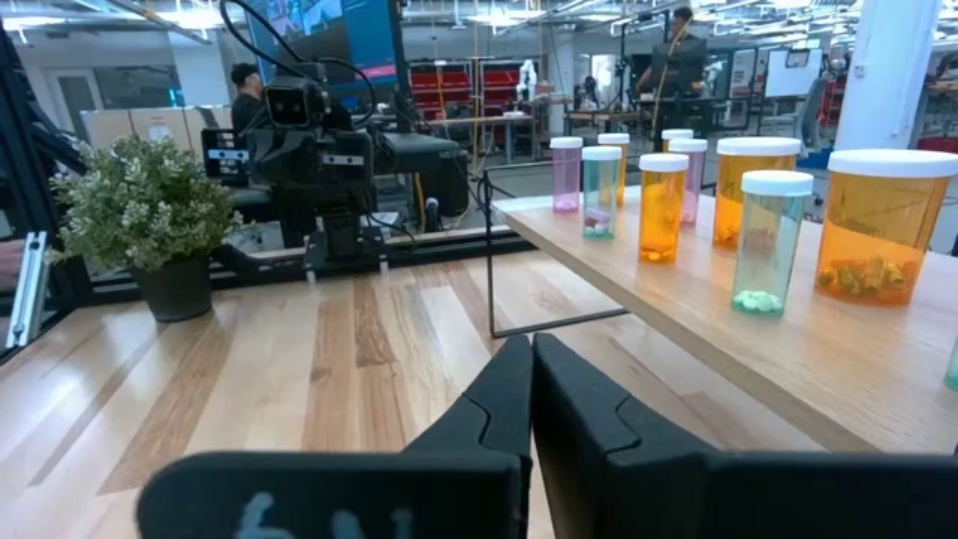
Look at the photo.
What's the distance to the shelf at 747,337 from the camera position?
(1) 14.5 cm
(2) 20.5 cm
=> 2
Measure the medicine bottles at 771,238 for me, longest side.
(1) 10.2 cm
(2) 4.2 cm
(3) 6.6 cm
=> 3
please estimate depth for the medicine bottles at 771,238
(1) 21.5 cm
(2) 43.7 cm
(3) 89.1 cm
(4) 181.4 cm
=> 1
